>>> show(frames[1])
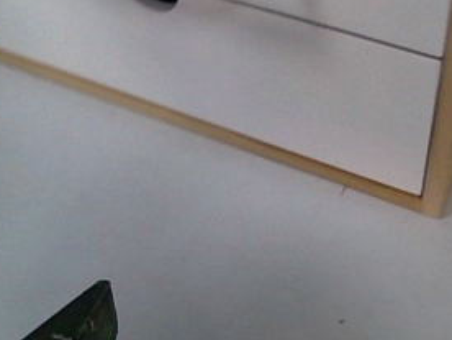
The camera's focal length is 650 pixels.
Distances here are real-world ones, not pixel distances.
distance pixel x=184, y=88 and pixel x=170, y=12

2.3 inches.

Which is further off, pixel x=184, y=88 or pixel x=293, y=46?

Pixel x=184, y=88.

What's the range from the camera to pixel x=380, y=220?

14.3 inches.

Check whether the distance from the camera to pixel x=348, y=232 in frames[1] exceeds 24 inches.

No.

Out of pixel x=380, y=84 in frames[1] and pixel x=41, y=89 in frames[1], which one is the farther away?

Pixel x=41, y=89 in frames[1].

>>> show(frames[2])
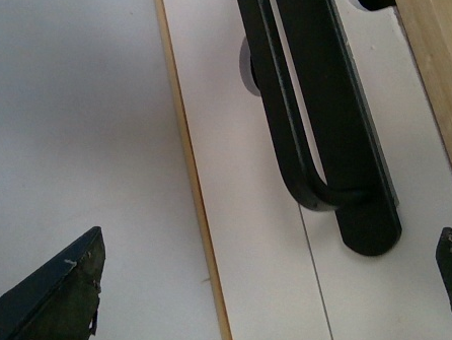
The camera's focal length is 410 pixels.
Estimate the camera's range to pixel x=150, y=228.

11.1 inches.

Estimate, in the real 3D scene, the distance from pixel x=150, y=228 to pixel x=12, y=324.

8.4 inches.

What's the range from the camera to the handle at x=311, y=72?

6.4 inches.

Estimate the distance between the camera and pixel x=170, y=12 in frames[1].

13.7 inches.

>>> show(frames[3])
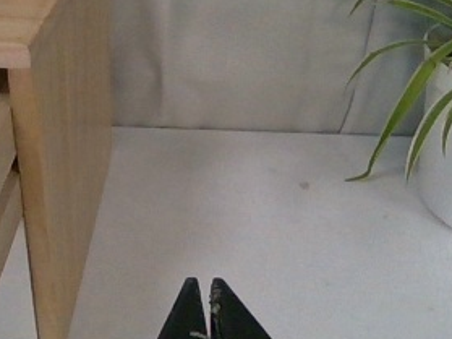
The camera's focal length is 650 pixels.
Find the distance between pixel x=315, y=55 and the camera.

23.6 inches.

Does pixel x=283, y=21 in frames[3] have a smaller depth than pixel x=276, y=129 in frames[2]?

No.

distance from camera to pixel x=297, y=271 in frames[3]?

19.1 inches.

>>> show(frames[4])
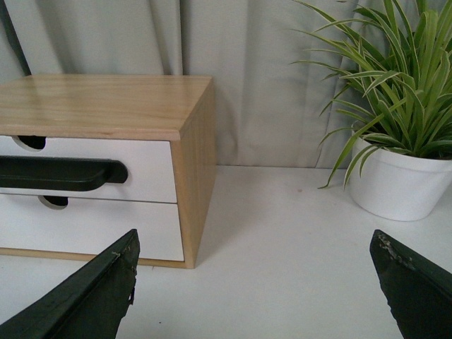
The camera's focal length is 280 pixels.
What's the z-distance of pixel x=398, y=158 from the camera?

16.7 inches.

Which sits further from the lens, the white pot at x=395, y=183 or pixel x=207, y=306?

The white pot at x=395, y=183.

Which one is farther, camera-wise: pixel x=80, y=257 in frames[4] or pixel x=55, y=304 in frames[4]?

Pixel x=80, y=257 in frames[4].

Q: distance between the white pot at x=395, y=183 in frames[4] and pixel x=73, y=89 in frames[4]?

20.9 inches.

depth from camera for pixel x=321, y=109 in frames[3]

24.9 inches.

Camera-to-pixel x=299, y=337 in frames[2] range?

8.2 inches.

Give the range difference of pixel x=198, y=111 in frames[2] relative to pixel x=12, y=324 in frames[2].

8.4 inches.

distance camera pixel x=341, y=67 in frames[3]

23.9 inches.

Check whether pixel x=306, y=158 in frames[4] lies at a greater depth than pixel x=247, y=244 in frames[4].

Yes.

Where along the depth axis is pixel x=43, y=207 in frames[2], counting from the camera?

10.0 inches.

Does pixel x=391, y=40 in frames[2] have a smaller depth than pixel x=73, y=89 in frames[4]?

Yes.

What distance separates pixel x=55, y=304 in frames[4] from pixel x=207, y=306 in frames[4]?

12.3 inches.

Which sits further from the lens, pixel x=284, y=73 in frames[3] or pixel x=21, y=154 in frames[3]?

Pixel x=284, y=73 in frames[3].

